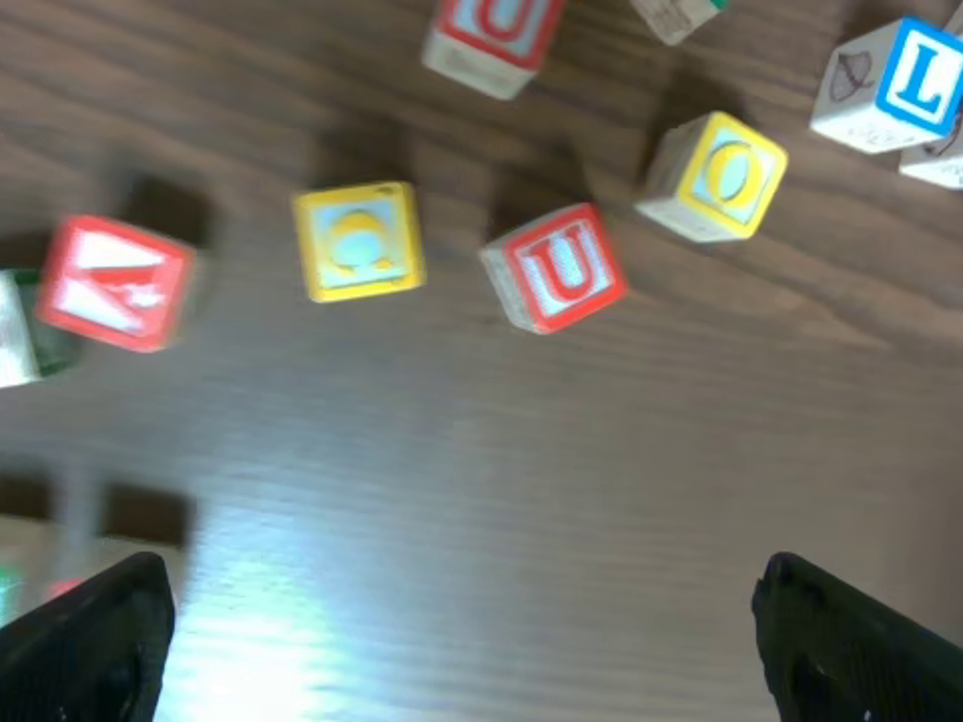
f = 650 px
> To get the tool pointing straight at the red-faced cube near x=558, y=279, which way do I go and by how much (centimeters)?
right 3.0 cm, then up 1.0 cm
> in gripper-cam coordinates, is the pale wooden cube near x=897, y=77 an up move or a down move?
up
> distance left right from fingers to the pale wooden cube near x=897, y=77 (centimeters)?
right 13.8 cm
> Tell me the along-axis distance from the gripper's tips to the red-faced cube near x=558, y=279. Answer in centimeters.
11.1 cm
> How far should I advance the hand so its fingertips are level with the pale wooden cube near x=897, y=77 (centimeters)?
15.0 cm
